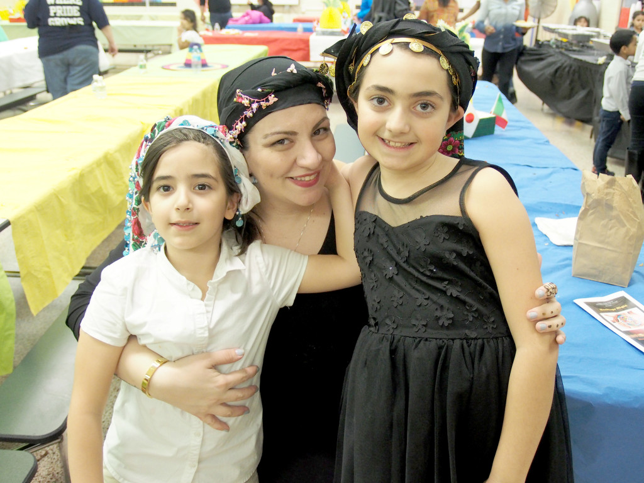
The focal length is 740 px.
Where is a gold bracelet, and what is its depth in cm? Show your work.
Pixel: (150, 374)
Endpoints: (142, 391), (161, 357)
Size in the image = √((161 − 142)² + (391 − 357)²) = 39 px
True size ≈ 5.5 cm
Distance from the camera = focal length × true size / size in the image = 740 × 5.5 / 39 = 104.4 cm
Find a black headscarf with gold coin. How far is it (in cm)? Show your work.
Pixel: (405, 33)
Endpoints: (331, 46), (475, 80)
Size in the image = √((475 − 331)² + (80 − 46)²) = 148 px
True size ≈ 20.7 cm
Distance from the camera = focal length × true size / size in the image = 740 × 20.7 / 148 = 103.5 cm
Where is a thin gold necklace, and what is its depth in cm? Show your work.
Pixel: (304, 229)
Endpoints: (294, 251), (314, 204)
Size in the image = √((314 − 294)² + (251 − 204)²) = 51 px
True size ≈ 8.5 cm
Distance from the camera = focal length × true size / size in the image = 740 × 8.5 / 51 = 123.3 cm
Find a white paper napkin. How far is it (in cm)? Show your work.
Pixel: (558, 229)
Endpoints: (534, 222), (573, 233)
Size in the image = √((573 − 534)² + (233 − 222)²) = 41 px
True size ≈ 9.3 cm
Distance from the camera = focal length × true size / size in the image = 740 × 9.3 / 41 = 167.9 cm
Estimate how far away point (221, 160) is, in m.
1.074
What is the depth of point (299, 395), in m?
1.239
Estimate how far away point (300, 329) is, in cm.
120.5
